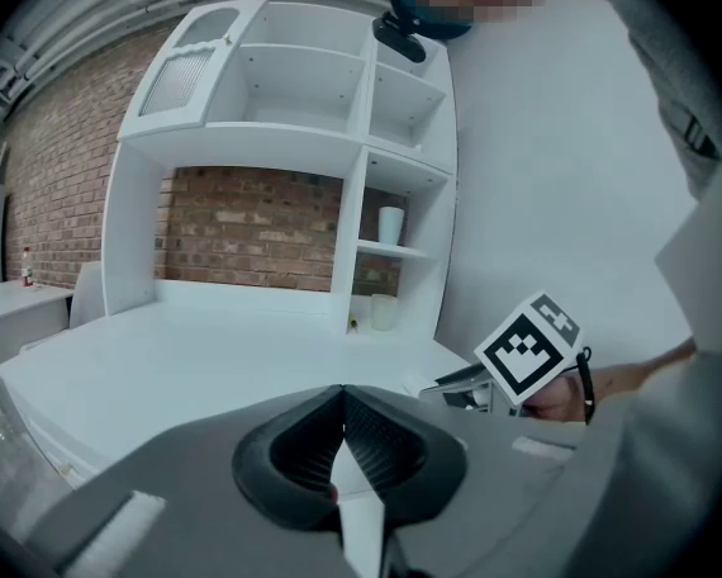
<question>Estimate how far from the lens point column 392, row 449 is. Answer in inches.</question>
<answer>~2.6 inches</answer>
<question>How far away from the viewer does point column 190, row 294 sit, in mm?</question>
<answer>~529 millimeters</answer>
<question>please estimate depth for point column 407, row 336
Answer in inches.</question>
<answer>~21.9 inches</answer>
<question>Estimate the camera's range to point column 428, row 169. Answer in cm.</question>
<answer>~47.9 centimeters</answer>
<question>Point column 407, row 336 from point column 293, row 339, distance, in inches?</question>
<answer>~12.9 inches</answer>
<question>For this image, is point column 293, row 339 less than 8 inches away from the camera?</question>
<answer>No</answer>
